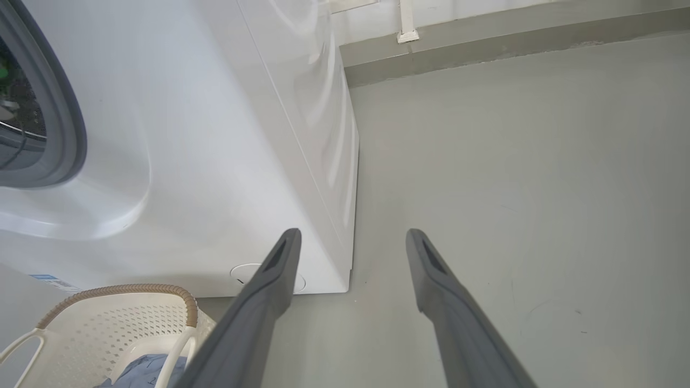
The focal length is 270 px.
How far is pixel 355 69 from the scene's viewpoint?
81.5cm

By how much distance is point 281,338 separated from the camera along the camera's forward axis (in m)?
0.387

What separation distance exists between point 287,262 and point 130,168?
0.243 metres

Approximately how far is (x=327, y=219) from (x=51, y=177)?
292mm

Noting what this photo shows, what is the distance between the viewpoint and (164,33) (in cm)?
13.7

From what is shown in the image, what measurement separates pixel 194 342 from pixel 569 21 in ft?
3.544

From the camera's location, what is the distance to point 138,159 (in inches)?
8.96

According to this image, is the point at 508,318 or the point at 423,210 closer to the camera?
the point at 508,318

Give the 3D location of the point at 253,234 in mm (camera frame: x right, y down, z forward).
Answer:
(-95, 45, 282)

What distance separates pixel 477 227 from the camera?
430 millimetres

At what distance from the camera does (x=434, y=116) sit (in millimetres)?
660

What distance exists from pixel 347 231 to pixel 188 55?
31.3 centimetres

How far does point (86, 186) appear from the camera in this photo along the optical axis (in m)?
0.270

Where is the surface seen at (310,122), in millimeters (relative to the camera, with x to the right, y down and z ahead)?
(-36, -76, 290)

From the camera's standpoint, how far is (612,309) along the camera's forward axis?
0.310m

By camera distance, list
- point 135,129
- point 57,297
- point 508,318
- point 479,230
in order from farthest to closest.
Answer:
1. point 57,297
2. point 479,230
3. point 508,318
4. point 135,129

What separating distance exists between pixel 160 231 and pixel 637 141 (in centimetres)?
77.3

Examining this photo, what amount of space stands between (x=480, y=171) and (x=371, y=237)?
0.248m

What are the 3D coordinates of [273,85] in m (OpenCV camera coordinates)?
(-0.056, -0.085, 0.211)

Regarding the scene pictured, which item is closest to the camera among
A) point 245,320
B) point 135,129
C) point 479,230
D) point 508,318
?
point 245,320

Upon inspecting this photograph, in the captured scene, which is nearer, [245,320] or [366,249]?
[245,320]

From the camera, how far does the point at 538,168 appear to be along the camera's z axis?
0.480 m

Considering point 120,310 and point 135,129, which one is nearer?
point 135,129
